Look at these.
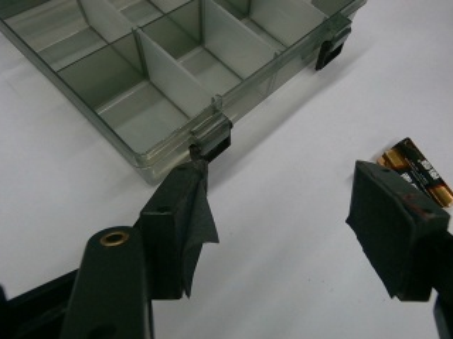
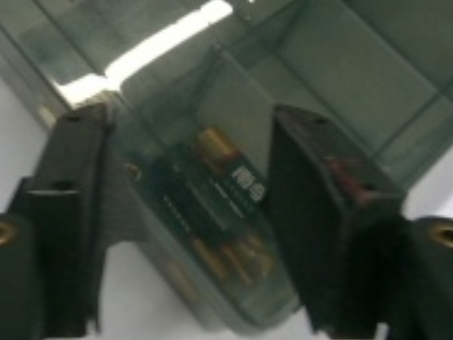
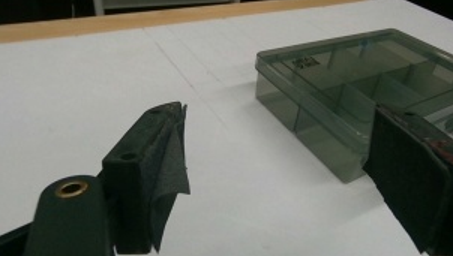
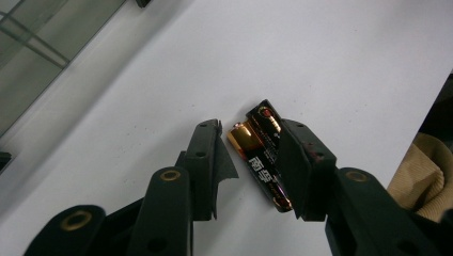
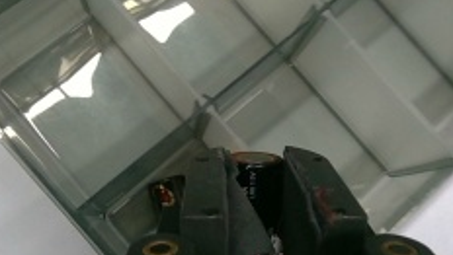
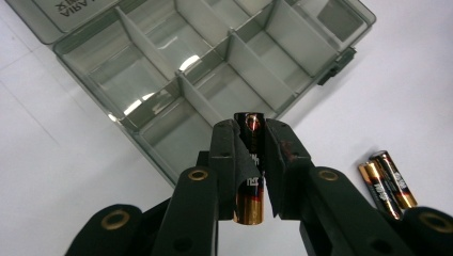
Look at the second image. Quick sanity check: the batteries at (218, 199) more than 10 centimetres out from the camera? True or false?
true

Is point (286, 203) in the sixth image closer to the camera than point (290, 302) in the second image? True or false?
true

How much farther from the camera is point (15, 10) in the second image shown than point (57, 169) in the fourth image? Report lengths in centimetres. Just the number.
4.5

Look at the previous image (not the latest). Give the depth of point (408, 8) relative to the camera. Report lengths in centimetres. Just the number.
17.5

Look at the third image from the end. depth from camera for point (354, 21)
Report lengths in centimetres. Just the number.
14.5

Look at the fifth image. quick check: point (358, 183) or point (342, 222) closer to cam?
point (342, 222)

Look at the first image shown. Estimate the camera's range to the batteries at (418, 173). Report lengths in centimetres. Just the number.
18.3

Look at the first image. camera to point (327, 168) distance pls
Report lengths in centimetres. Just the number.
19.2

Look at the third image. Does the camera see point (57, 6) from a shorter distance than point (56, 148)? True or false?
false

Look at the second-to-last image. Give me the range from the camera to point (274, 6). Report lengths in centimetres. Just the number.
15.6

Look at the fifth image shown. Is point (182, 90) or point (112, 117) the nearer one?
point (182, 90)

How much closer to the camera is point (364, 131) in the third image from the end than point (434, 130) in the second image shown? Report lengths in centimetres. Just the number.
4.8

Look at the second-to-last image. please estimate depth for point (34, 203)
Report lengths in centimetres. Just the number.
14.9

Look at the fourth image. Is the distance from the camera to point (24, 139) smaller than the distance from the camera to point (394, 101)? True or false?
true

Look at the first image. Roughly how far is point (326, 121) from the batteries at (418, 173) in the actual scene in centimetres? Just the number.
6.6

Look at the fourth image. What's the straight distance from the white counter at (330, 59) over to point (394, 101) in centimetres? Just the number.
5.0

